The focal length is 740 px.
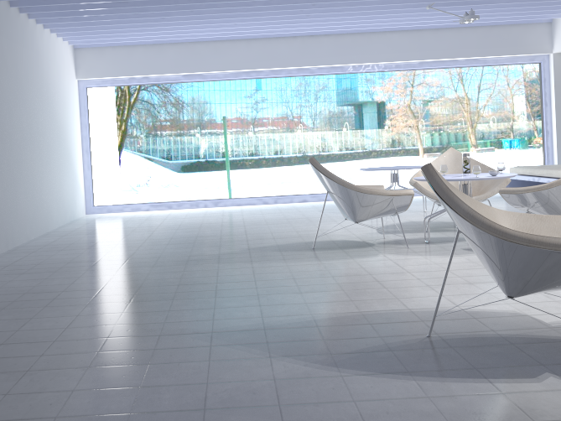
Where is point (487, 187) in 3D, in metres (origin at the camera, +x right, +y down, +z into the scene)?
(1.96, -0.22, 7.21)

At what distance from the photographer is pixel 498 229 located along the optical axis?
2851 millimetres

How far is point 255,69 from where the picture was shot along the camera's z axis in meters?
10.8

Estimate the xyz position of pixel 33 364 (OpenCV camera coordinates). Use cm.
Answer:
(-105, 65, 313)

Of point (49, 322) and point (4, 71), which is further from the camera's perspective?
point (4, 71)

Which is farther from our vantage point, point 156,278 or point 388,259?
point 388,259

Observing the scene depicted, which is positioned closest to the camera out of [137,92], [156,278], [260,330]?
[260,330]

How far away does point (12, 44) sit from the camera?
749 centimetres

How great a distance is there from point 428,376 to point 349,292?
1.59m

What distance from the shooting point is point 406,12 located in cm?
946

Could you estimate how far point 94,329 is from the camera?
12.2 feet

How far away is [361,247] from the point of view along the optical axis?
20.2 ft

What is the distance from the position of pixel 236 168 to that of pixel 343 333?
9.38 metres

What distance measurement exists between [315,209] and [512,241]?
712cm

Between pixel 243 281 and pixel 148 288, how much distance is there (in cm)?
62

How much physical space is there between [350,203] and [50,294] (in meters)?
2.47

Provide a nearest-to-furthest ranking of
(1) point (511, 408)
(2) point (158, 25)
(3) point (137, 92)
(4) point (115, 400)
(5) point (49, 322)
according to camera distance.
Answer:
(1) point (511, 408) → (4) point (115, 400) → (5) point (49, 322) → (2) point (158, 25) → (3) point (137, 92)

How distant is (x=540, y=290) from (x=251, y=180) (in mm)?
9879

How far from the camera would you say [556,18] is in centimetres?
1066

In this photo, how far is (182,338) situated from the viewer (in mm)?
3467

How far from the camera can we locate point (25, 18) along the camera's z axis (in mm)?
8017

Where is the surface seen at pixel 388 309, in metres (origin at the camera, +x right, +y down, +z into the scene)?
(0.55, 0.51, 3.88)
